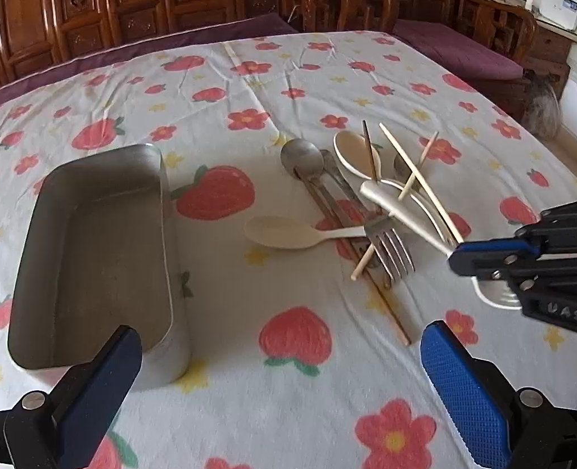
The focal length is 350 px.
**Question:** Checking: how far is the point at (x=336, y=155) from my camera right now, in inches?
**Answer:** That's 14.7 inches.

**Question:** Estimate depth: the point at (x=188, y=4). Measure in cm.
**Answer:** The depth is 104.4 centimetres.

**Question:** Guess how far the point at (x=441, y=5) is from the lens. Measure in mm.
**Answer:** 1260 millimetres or so.

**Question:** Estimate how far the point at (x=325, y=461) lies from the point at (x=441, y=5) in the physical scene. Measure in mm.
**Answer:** 1778 millimetres or so.

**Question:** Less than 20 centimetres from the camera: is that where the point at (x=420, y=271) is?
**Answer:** No.

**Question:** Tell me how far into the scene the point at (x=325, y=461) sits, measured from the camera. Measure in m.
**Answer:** Maybe 0.177 metres.

